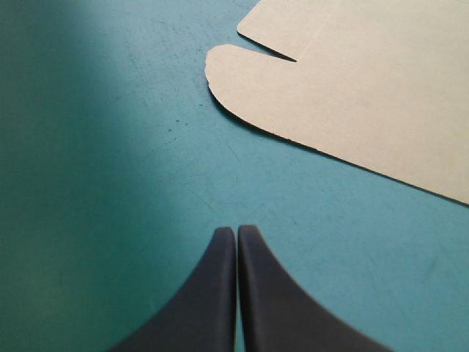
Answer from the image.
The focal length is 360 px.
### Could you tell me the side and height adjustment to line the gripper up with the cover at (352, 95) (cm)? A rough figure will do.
That's 11 centimeters right and 1 centimeter up.

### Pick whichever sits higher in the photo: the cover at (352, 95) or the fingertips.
In the photo, the cover at (352, 95) appears higher than the fingertips.

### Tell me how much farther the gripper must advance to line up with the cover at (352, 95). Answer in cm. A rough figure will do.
Approx. 23 centimeters.

